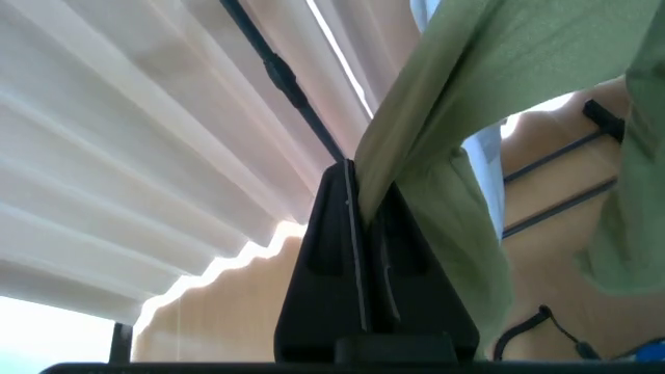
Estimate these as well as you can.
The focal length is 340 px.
Prompt: What distance separates the spot at pixel column 325, row 25 from the camera?
Response: Around 70.2cm.

Prompt: Give me the range from the camera to the spot at pixel column 67, row 22.
Response: Around 57.5cm.

Prompt: What is the distance between the camera and the spot at pixel column 127, row 230?
Response: Around 101.3cm.

Prompt: Which object lies further away from the lens, the spot at pixel column 53, row 257 or the spot at pixel column 292, row 30?
Response: The spot at pixel column 53, row 257.

Prompt: Farther one, the spot at pixel column 213, row 228 or the spot at pixel column 250, row 77?
Response: The spot at pixel column 213, row 228.

